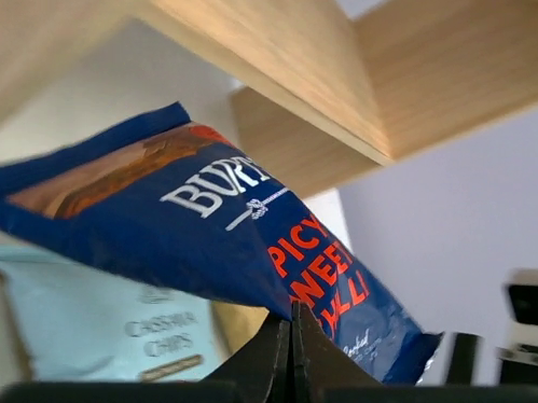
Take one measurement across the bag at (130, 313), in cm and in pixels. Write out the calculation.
True span ≈ 14.6 cm
Edges: (13, 313), (210, 313)
Apparent span = 210 - 13 = 197 px
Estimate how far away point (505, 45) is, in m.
0.456
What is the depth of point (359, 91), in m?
0.478
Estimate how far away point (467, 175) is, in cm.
85.9
